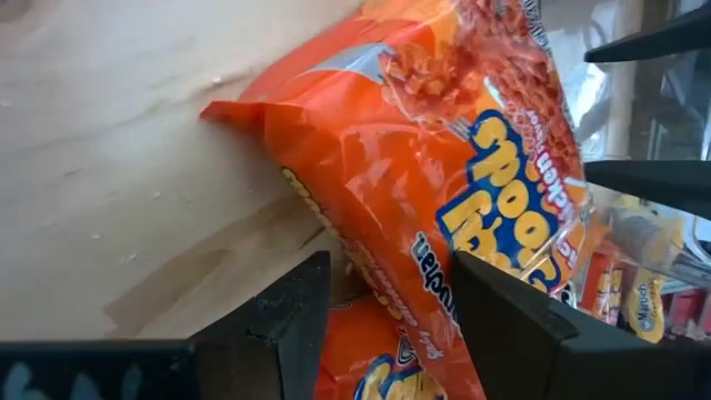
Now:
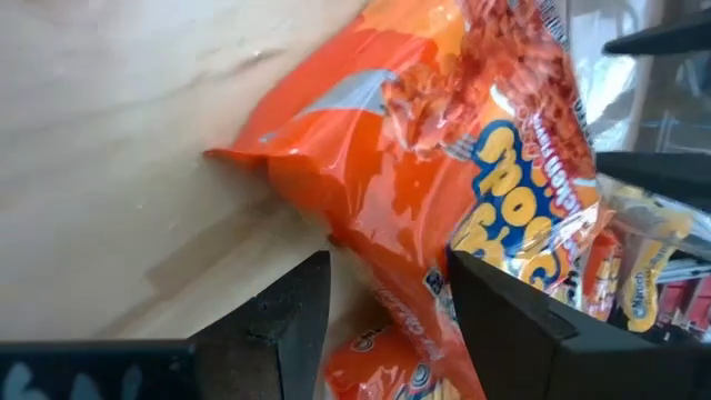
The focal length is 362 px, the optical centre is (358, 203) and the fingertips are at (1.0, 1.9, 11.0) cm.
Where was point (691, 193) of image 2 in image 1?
[687, 198]
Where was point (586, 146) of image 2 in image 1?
[574, 146]
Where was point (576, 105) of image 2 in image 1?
[564, 106]
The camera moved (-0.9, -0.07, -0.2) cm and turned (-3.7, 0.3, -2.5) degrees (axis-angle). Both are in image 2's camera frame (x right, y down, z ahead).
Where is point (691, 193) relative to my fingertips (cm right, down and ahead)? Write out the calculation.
Same point in image 1: (687, 198)
Lens distortion: small
Without the rotation = (687, 198) rotated by (3.7, -0.3, 2.5) degrees = (685, 189)
Parallax in x = 685 - 691 = -6 px, too small to triangulate
Depth by eye ~ 14.4 cm
Right of the camera ~ 13.5 cm
Down from the camera ~ -0.4 cm
From the fingertips = (right, down, depth) - fingertips = (13.5, -0.4, 14.4) - (1.0, 1.9, 11.0) = (12.5, -2.3, 3.4) cm
Would the fingertips close on that exact spot? no
